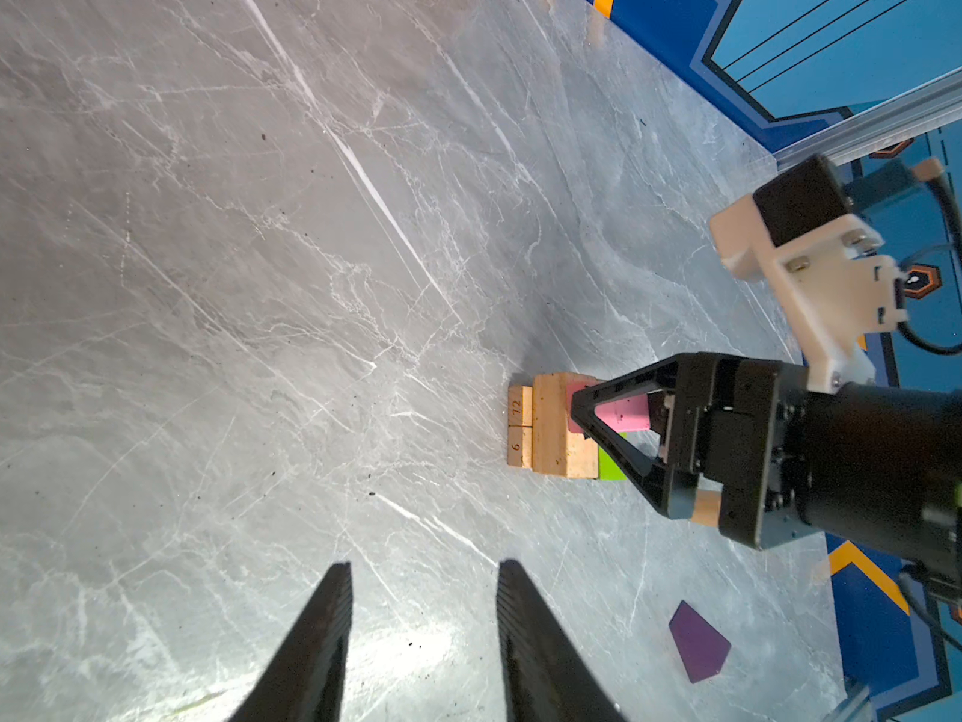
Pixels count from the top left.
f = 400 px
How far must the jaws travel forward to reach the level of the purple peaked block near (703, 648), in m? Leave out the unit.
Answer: 0.133
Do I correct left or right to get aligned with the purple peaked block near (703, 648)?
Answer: right
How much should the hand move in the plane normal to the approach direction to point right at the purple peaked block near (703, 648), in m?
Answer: right by 0.232 and down by 0.265
